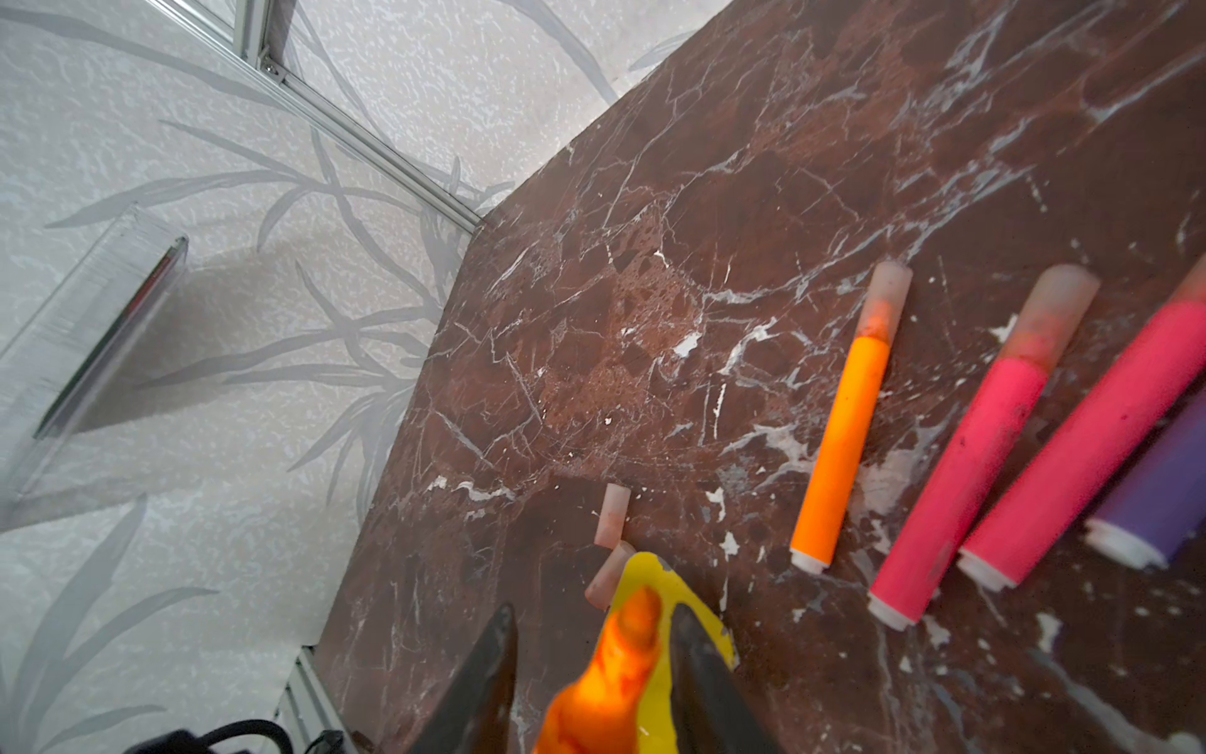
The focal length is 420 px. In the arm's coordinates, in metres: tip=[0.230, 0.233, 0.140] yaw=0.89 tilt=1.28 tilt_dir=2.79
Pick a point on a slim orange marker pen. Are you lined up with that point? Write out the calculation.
Slim orange marker pen: pixel (823, 511)
Spot straight below the gripper: (826, 667)
Gap right in the picture ≈ 0.022 m
Gap up in the picture ≈ 0.050 m
Picture right, in the arm's axes = (cos(yaw), sin(yaw)) = (cos(0.89), sin(0.89)) = (0.629, 0.777)
Picture up, in the arm's axes = (-sin(yaw), cos(yaw)) = (-0.777, 0.629)
Move = gap right × picture right + gap up × picture up = 0.022 × (0.629, 0.777) + 0.050 × (-0.777, 0.629) = (-0.025, 0.049) m
Goal = tip + move = (0.230, 0.233) + (-0.025, 0.049) = (0.205, 0.282) m
Distance to move = √((-0.025)² + 0.049²) = 0.055 m
Lined up (within 0.02 m)? 0.055 ≥ 0.02, so no
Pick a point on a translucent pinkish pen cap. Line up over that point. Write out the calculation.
Translucent pinkish pen cap: pixel (1061, 294)
Spot straight below the gripper: (826, 667)
Gap right in the picture ≈ 0.120 m
Gap up in the picture ≈ 0.093 m
Picture right, in the arm's axes = (cos(yaw), sin(yaw)) = (cos(0.89), sin(0.89)) = (0.629, 0.777)
Picture up, in the arm's axes = (-sin(yaw), cos(yaw)) = (-0.777, 0.629)
Move = gap right × picture right + gap up × picture up = 0.120 × (0.629, 0.777) + 0.093 × (-0.777, 0.629) = (0.003, 0.152) m
Goal = tip + move = (0.230, 0.233) + (0.003, 0.152) = (0.233, 0.385) m
Distance to move = √(0.003² + 0.152²) = 0.152 m
Lined up before moving (within 0.02 m)? 0.152 ≥ 0.02, so no
